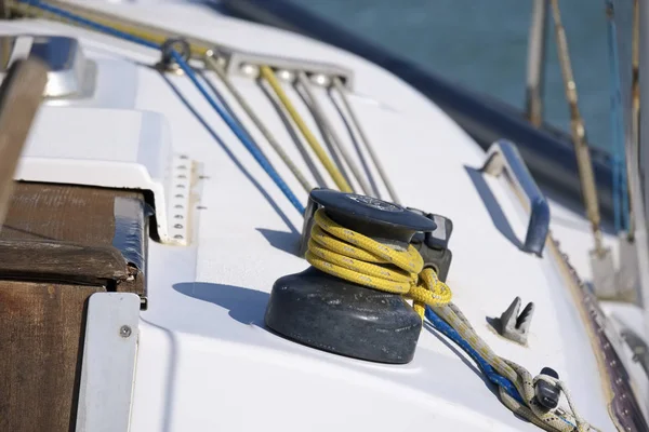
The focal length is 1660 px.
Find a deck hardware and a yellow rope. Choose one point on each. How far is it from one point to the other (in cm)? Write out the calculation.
Deck hardware: at (349, 301), depth ≈ 141.8 cm
Yellow rope: at (373, 264), depth ≈ 142.1 cm
Gap across the image ≈ 3.8 cm
Depth gap = 142.1 - 141.8 = 0.3 cm
Total distance = √(gap across the image² + depth gap²) = √(3.8² + 0.3²) = 3.8 cm
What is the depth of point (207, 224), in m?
1.750
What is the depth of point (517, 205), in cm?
209.4
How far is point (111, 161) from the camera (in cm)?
161.7
